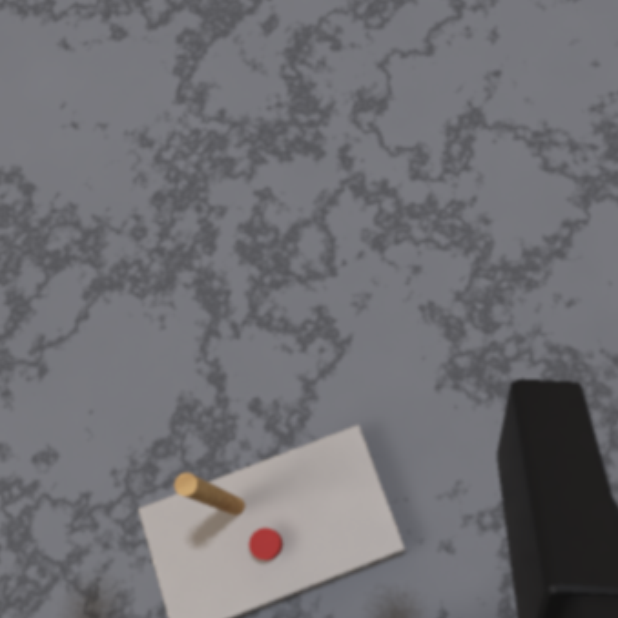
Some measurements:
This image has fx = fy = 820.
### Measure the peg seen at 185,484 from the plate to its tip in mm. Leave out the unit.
61

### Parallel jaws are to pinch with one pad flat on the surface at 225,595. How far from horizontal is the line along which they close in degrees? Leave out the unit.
90

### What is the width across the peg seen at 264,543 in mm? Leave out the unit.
10

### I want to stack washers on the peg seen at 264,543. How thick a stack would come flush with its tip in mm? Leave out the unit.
6

